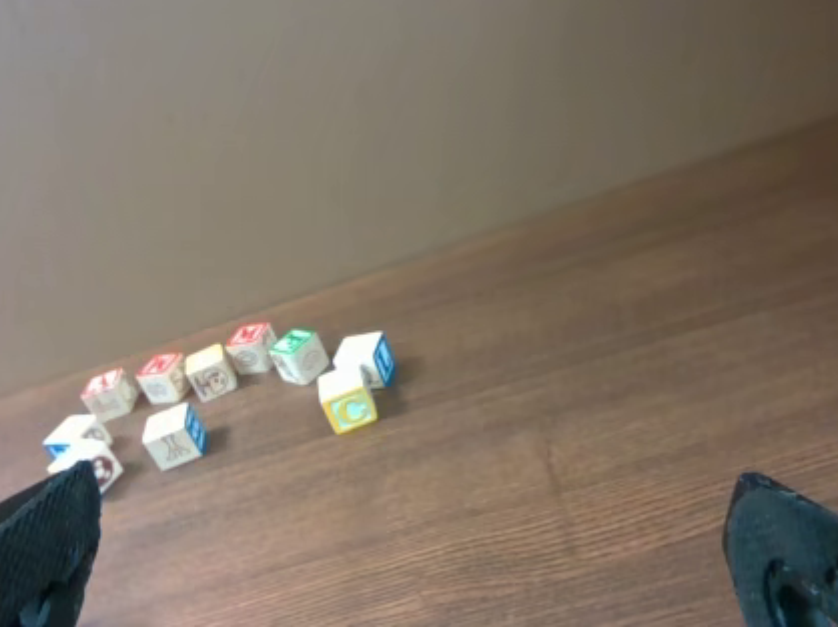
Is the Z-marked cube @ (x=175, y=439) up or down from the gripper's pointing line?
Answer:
Down
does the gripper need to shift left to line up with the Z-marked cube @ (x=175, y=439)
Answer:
Yes
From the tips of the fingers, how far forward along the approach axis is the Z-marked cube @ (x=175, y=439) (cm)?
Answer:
28 cm
